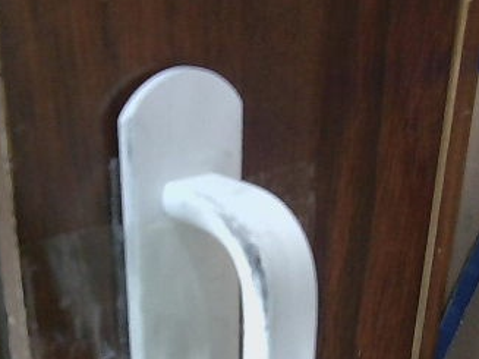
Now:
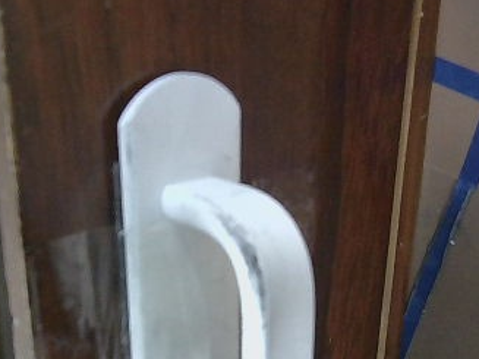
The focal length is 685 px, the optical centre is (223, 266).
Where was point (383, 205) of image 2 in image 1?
[422, 208]
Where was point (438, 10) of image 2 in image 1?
out of view
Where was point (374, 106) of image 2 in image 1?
[416, 99]
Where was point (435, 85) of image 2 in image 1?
out of view
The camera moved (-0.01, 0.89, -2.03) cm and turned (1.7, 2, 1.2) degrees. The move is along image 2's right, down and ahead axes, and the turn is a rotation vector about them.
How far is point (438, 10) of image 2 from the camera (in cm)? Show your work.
Same point in image 1: out of view, so can't triangulate
Depth ~ 26.4 cm
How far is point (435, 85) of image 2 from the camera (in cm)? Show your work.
Same point in image 1: out of view, so can't triangulate
Depth ~ 27.5 cm
